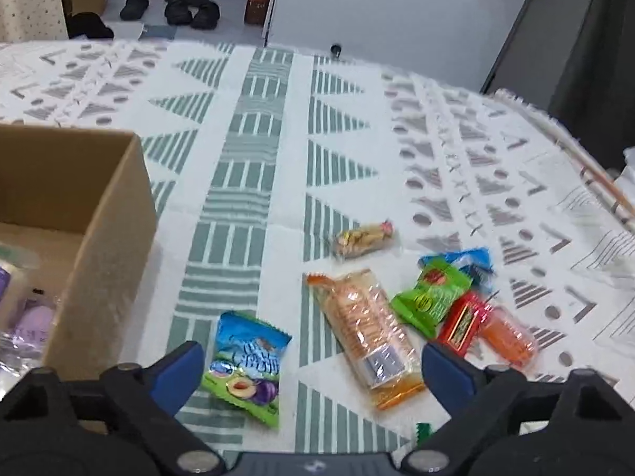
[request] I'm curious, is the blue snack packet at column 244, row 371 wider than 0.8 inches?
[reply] Yep.
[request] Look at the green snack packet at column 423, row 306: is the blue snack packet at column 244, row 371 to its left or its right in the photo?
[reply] left
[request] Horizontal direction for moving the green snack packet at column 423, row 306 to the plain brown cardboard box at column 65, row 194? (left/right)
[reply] left
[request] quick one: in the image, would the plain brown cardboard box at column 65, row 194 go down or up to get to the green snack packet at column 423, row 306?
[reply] down
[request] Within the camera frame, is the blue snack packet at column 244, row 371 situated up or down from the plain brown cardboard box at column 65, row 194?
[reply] down
